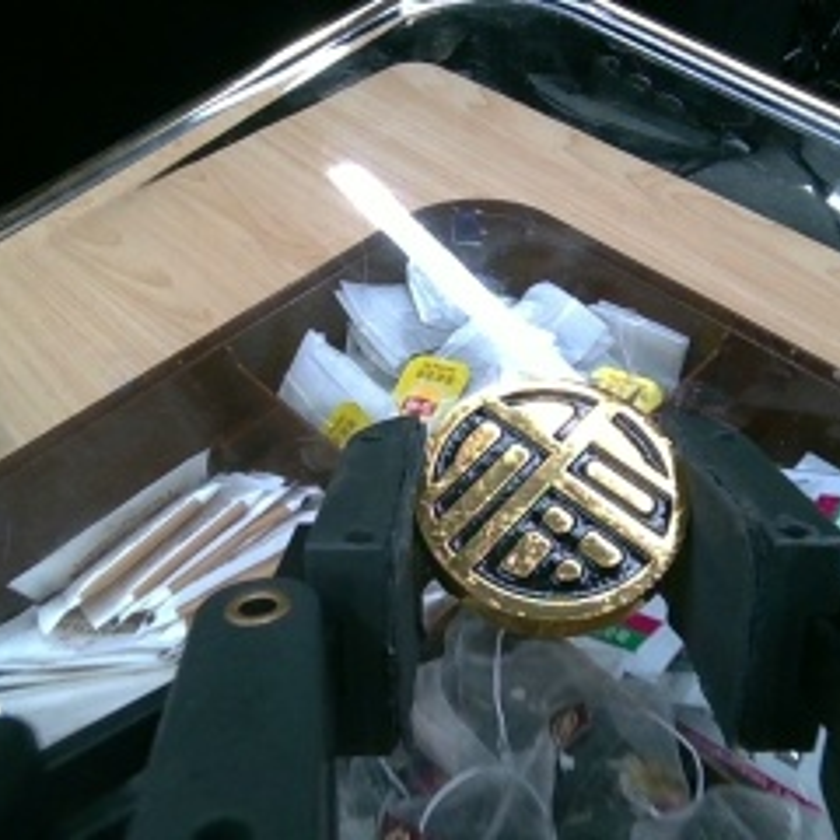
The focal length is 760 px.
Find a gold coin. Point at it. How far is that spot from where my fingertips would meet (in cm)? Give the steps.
Where the fingertips would meet: at (534, 464), depth ≈ 11.2 cm
Gold coin: at (551, 498), depth ≈ 9.1 cm
Ahead = object depth - fingertip depth = 9.1 - 11.2 = -2.1 cm
Right of the fingertips ≈ 0.0 cm
Down from the fingertips ≈ 0.3 cm
Total distance = sqrt(ahead^2 + right^2 + down^2) = sqrt((-2.1)^2 + 0.0^2 + 0.3^2) = 2.1 cm
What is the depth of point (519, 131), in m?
0.457
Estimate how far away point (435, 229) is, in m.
0.308
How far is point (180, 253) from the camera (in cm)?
38.7
